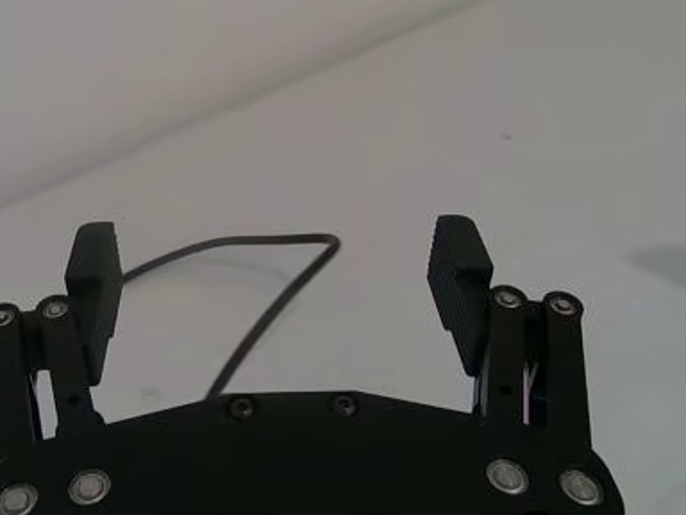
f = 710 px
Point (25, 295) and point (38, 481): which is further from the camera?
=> point (25, 295)
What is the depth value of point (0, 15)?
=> about 462 millimeters
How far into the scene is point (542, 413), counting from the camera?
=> about 145 millimeters
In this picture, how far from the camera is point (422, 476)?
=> about 112 millimeters
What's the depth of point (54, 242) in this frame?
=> about 528 millimeters
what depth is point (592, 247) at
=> about 458 millimeters
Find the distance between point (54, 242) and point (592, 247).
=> about 384 millimeters
